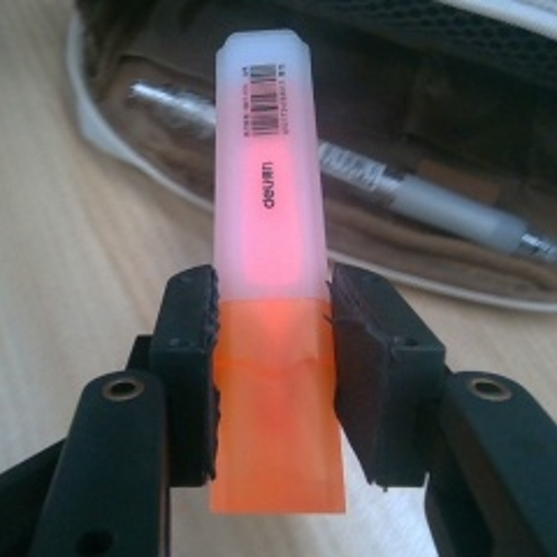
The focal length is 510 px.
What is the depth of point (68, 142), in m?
0.190
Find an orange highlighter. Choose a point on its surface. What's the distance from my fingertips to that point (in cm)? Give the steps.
Where the fingertips would meet: at (268, 307), depth: about 11.2 cm
Orange highlighter: at (279, 456), depth: about 7.5 cm
Ahead = object depth - fingertip depth = 7.5 - 11.2 = -3.7 cm
Right of the fingertips: about -0.1 cm
Down from the fingertips: about 2.0 cm
Straight-line distance = sqrt(ahead^2 + right^2 + down^2) = sqrt((-3.7)^2 + (-0.1)^2 + 2.0^2) = 4.2 cm
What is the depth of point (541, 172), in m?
0.171
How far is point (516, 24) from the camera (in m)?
0.112
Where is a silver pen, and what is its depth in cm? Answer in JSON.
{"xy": [404, 193], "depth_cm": 15.6}
